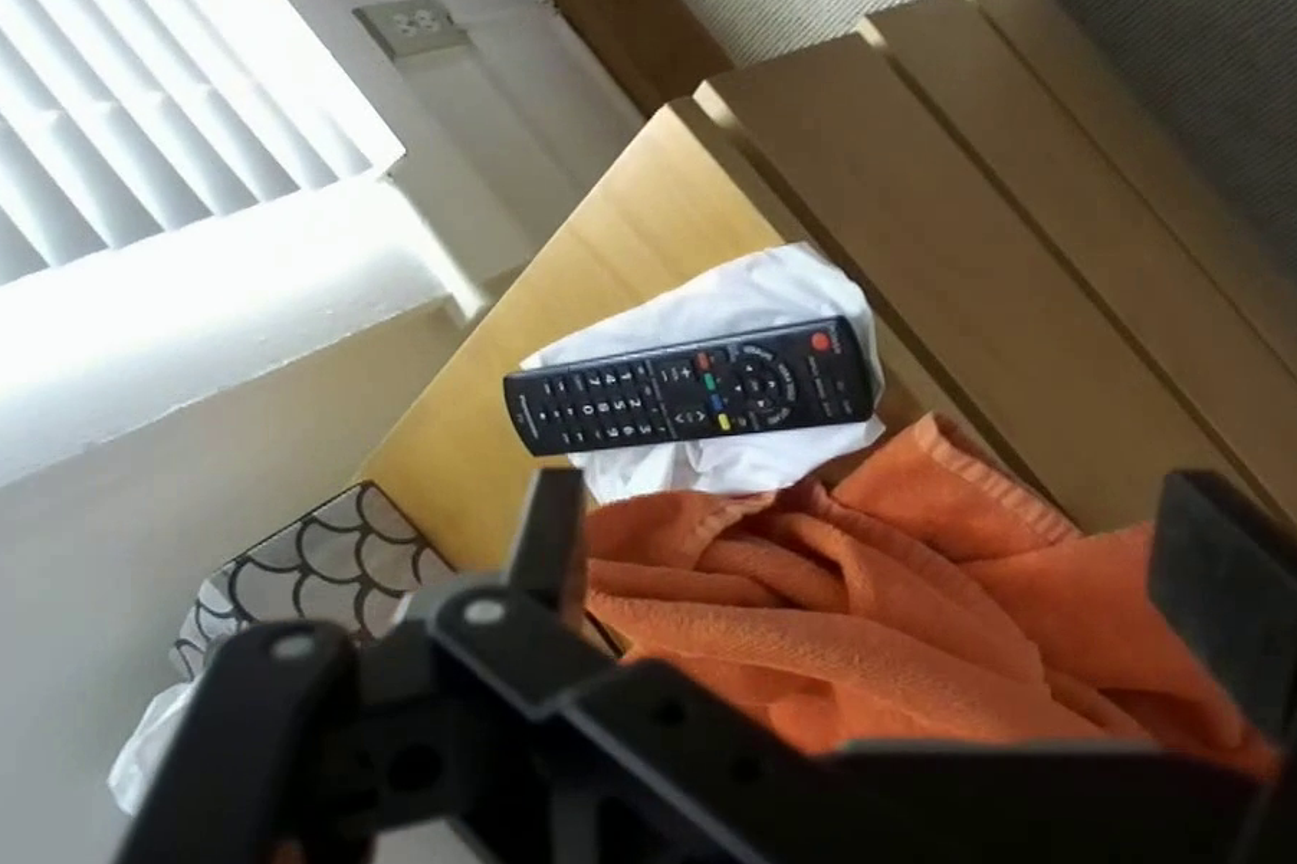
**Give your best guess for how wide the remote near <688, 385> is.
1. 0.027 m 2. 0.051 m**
2.

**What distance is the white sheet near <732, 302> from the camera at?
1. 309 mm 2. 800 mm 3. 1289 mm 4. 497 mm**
4.

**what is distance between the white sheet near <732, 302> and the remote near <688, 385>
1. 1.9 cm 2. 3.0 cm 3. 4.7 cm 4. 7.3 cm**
3.

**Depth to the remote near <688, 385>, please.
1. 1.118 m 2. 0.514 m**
2.

